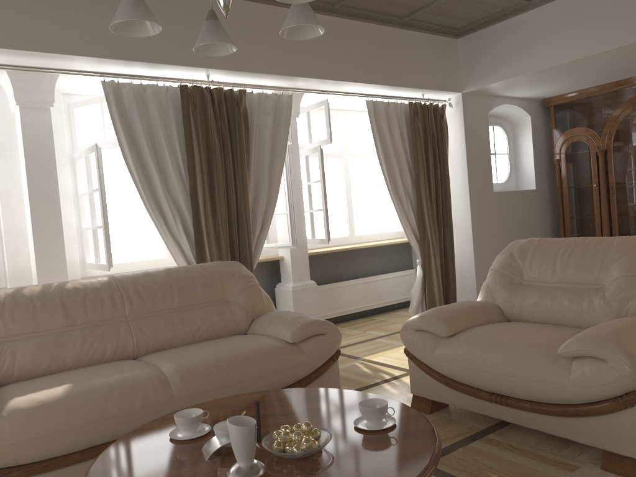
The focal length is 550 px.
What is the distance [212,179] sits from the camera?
418cm

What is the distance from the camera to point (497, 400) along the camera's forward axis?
266 cm

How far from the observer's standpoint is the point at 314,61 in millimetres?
4640

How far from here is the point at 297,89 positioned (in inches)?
183

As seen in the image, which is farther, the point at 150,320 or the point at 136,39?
the point at 136,39

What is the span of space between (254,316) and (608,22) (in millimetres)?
3715

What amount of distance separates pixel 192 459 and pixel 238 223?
8.91 ft

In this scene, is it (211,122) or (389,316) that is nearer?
(211,122)

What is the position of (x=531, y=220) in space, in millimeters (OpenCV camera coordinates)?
(2489, -214, 6426)

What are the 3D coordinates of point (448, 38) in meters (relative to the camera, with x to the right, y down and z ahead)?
(1.34, -2.04, 5.64)

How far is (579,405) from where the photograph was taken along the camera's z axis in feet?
7.65

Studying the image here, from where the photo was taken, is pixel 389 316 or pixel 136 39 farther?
pixel 389 316

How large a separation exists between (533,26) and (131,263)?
4175mm

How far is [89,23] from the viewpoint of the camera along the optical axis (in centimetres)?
359

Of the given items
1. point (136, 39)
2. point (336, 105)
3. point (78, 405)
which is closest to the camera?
point (78, 405)

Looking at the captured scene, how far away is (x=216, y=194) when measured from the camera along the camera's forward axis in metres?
4.17

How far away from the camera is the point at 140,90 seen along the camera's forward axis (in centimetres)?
396

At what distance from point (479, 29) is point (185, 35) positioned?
302 cm

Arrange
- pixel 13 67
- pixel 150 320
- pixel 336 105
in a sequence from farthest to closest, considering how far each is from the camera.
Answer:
1. pixel 336 105
2. pixel 13 67
3. pixel 150 320

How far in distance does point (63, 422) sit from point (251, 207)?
2475mm

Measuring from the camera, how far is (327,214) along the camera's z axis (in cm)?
513

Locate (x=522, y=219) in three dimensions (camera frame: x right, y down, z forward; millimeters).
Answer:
(2341, -217, 6319)

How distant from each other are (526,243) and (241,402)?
6.45 feet
